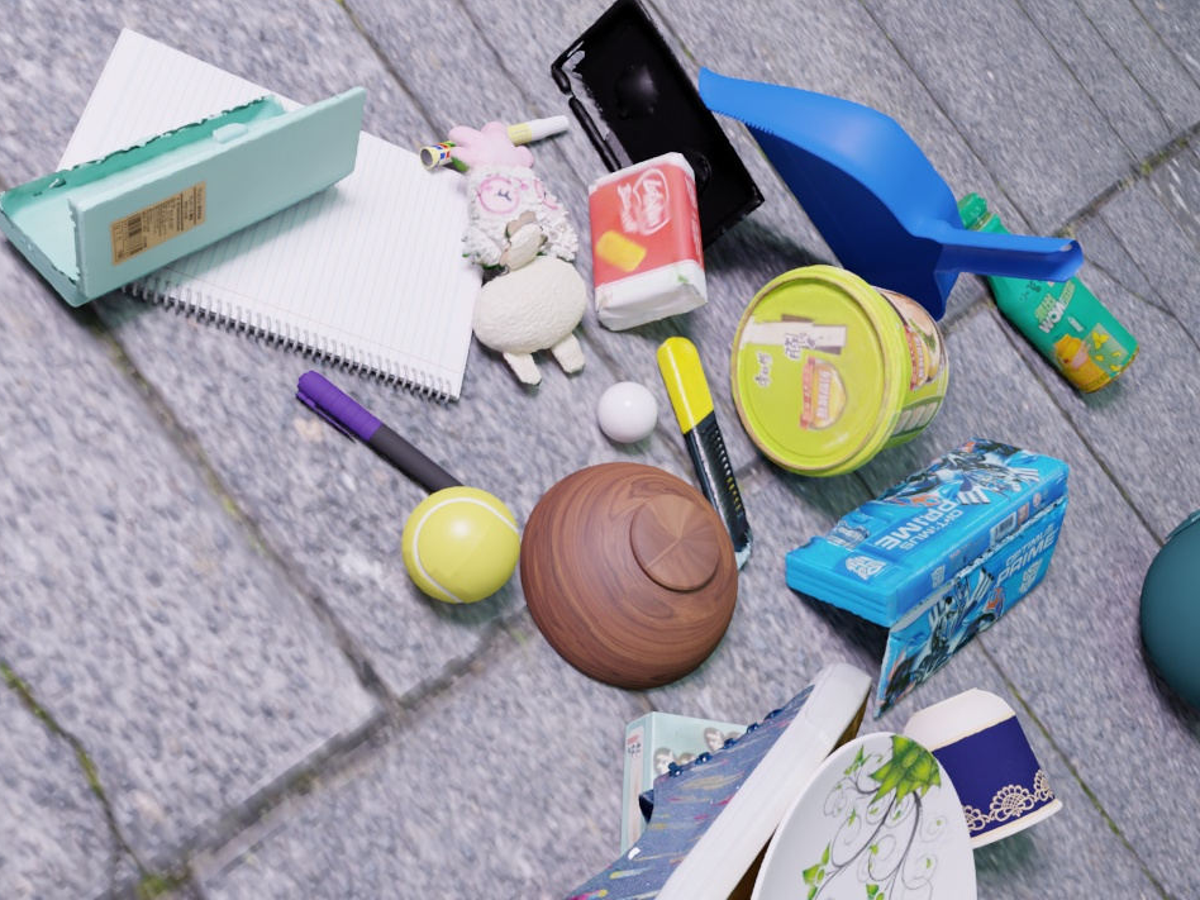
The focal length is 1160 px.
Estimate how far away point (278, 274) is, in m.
0.70
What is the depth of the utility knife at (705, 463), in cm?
80.4
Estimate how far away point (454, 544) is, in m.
0.62
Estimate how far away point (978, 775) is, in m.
0.74
